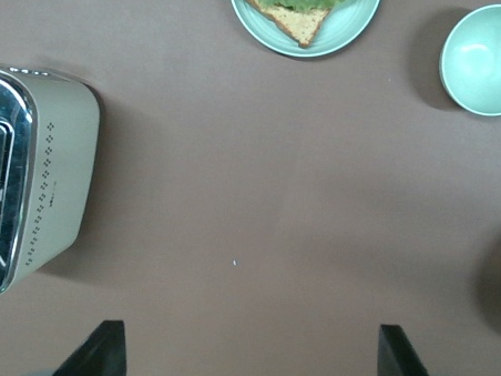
Find the distance between the toaster and the camera. -> 43.4 cm
need the TCP aimed at the toaster, camera frame up or down? -> up
In which lateral direction, left or right, does the toaster sit relative to the gripper? -> left
